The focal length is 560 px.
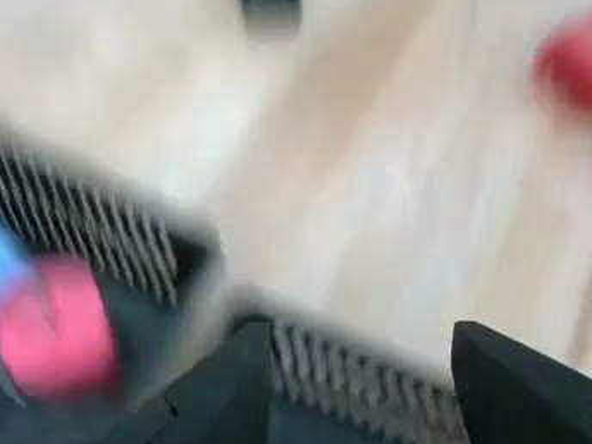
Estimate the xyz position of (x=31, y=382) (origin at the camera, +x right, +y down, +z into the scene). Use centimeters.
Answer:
(-9.0, 5.5, 19.0)

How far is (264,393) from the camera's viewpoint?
92mm

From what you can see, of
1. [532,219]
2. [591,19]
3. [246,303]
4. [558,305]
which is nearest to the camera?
[246,303]

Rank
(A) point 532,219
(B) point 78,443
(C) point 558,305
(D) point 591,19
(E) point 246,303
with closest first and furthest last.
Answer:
(B) point 78,443
(E) point 246,303
(C) point 558,305
(A) point 532,219
(D) point 591,19

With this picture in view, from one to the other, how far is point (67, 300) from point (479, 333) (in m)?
0.150

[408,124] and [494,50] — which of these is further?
[494,50]

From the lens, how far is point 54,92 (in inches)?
11.16

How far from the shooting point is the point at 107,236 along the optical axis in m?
0.219

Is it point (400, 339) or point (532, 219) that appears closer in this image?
point (400, 339)

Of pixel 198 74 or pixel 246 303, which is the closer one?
pixel 246 303

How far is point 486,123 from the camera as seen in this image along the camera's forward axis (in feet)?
1.021

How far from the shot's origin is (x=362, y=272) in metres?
0.260

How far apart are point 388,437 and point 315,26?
228 mm

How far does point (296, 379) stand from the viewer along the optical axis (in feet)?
0.724

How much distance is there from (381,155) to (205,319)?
124 millimetres

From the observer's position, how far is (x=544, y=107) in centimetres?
32.3

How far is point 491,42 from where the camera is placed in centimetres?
34.1

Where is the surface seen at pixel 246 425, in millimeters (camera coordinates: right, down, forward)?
(-7, 30, 80)

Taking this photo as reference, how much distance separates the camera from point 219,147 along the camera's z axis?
28.1 cm

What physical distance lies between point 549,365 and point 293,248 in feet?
0.605

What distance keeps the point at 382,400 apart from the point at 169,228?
105mm

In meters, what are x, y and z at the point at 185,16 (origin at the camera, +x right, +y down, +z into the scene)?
(-0.062, -0.115, 0.317)

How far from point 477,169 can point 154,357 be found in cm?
18.9
